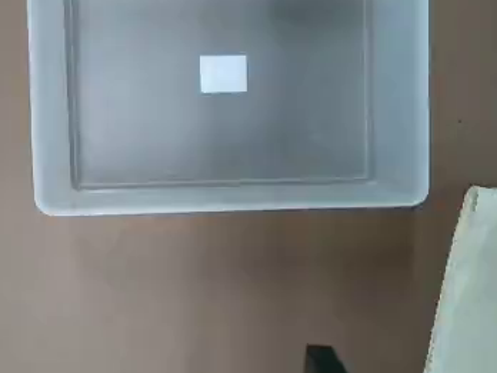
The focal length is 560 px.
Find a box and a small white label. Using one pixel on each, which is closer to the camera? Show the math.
Box: at (46, 66), depth ~ 47.1 cm
Small white label: at (224, 76), depth ~ 54.9 cm
Depths: 47.1 < 54.9
Answer: box
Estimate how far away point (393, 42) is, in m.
0.499
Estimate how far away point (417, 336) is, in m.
0.561
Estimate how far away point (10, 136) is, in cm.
55.0
